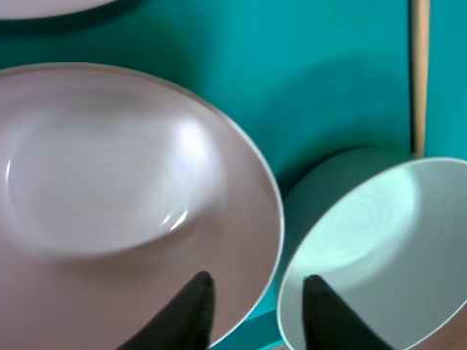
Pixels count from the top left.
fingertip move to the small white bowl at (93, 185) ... Left: 7.0 cm, then up: 1.0 cm, then forward: 4.8 cm.
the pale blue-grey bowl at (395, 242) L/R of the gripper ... Right.
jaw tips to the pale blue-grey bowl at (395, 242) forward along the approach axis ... 9.1 cm.
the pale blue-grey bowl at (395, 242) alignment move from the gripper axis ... Right: 8.7 cm, then down: 5.4 cm.
